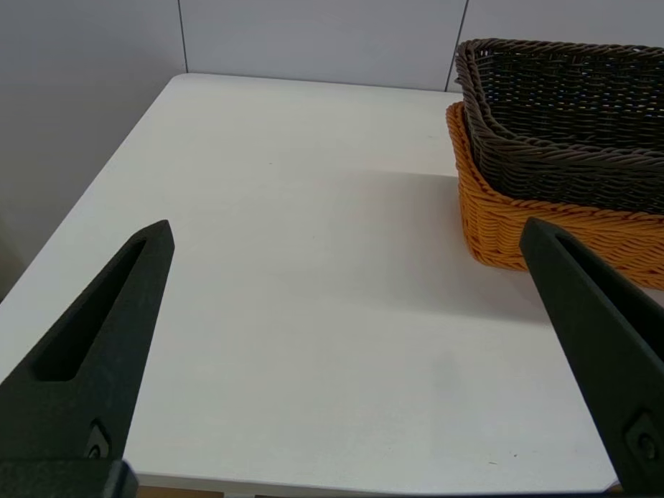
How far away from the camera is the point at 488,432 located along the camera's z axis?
0.296m

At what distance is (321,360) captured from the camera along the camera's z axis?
32.5 cm

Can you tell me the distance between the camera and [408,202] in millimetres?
484

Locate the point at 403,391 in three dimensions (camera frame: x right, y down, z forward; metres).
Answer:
(0.048, 0.096, 0.313)

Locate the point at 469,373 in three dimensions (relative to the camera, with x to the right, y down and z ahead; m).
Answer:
(0.098, 0.088, 0.330)

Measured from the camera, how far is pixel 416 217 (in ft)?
1.525

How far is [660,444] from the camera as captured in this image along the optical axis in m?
0.073

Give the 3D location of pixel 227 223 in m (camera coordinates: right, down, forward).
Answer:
(-0.098, -0.024, 0.430)

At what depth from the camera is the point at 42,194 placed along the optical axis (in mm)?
870

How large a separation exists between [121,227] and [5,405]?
0.376m

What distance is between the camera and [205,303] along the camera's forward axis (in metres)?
0.354

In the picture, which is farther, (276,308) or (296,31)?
(296,31)

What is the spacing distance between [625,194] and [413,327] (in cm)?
18.0

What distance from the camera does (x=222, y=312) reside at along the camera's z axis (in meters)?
0.349

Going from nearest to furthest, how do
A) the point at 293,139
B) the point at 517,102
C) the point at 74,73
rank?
1. the point at 517,102
2. the point at 293,139
3. the point at 74,73

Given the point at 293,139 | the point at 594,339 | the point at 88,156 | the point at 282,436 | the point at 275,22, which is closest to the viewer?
the point at 594,339

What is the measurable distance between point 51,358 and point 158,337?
0.263m

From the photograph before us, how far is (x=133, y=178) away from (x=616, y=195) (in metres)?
0.431

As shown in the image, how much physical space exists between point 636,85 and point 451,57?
0.938ft

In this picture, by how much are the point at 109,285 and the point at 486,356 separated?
30.4 centimetres

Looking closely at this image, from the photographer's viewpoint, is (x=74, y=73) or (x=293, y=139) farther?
(x=74, y=73)

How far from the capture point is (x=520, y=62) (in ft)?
1.452
